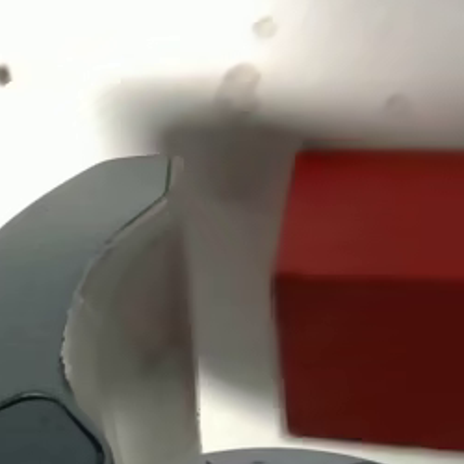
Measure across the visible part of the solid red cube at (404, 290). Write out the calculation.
Physical size ≈ 5.3 cm
Edge pixels: (390, 442), (417, 152)
Size in pixels = √((417 - 390)² + (442 - 152)²) = 291 px
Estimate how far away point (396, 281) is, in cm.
10.6
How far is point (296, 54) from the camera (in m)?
0.132
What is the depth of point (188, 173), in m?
0.153
